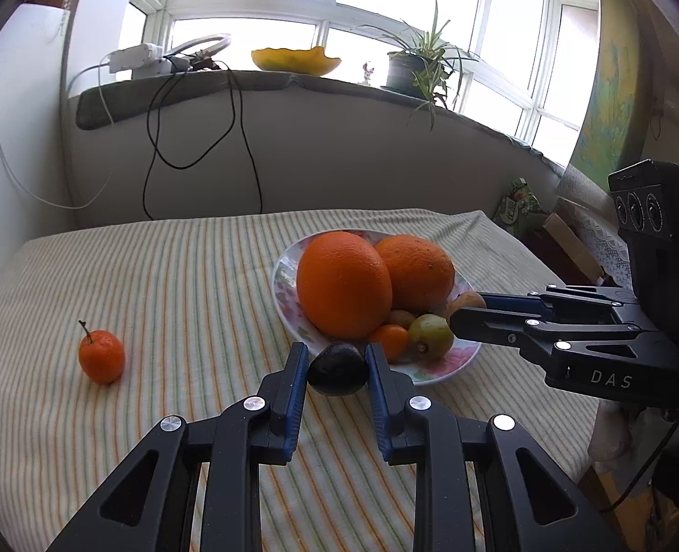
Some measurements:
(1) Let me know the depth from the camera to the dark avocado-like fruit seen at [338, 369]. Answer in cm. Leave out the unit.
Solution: 10.4
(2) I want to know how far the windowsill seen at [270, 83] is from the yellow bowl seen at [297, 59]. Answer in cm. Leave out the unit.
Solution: 7.8
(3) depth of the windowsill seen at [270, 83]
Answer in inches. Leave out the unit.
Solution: 15.7
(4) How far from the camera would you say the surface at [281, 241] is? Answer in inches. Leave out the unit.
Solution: 11.9
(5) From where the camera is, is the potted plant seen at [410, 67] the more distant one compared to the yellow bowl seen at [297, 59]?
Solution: Yes.
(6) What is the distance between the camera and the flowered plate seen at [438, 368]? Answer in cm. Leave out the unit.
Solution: 16.9
